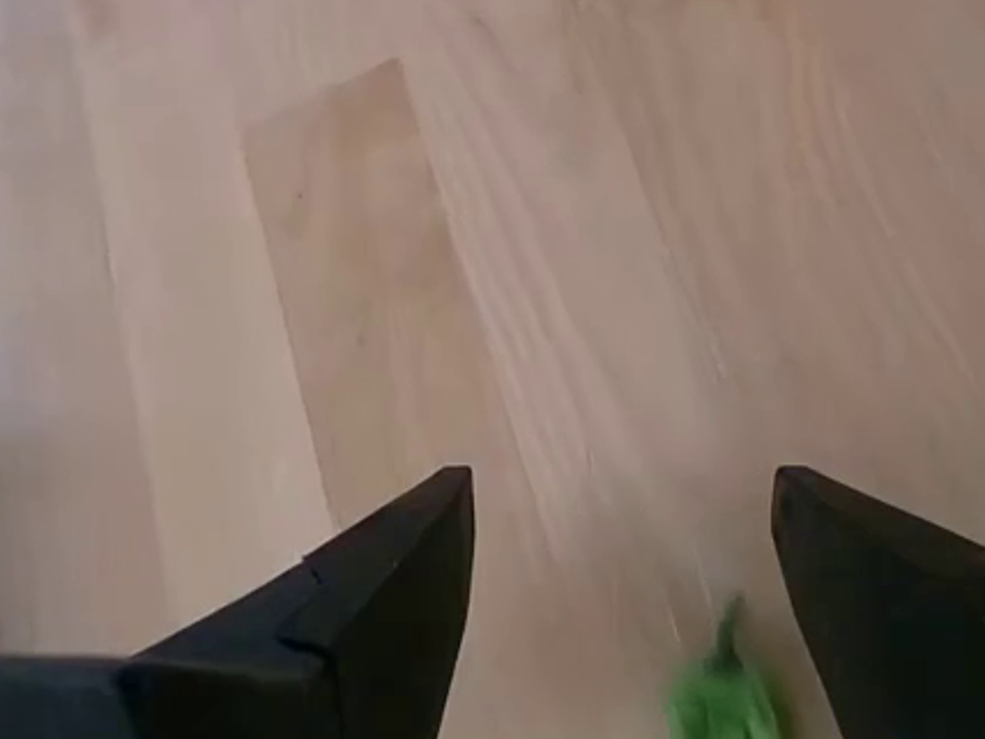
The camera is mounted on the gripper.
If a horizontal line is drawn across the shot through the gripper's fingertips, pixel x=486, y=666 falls below it.
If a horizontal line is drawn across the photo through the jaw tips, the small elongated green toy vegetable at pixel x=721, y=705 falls below it.
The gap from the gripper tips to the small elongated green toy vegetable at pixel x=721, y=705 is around 5 centimeters.
